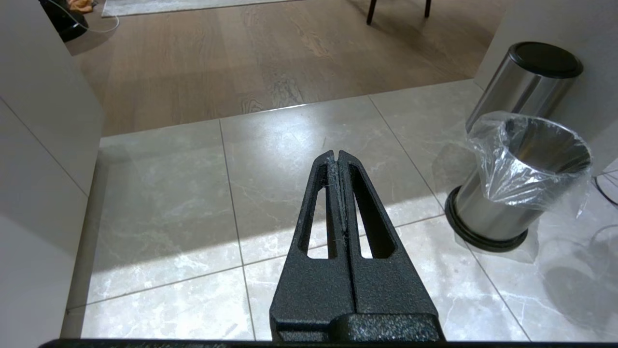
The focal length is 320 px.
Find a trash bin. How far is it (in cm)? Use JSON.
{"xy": [533, 153], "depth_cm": 81.8}
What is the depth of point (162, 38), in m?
1.67
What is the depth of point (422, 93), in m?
1.37
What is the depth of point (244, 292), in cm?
78.5
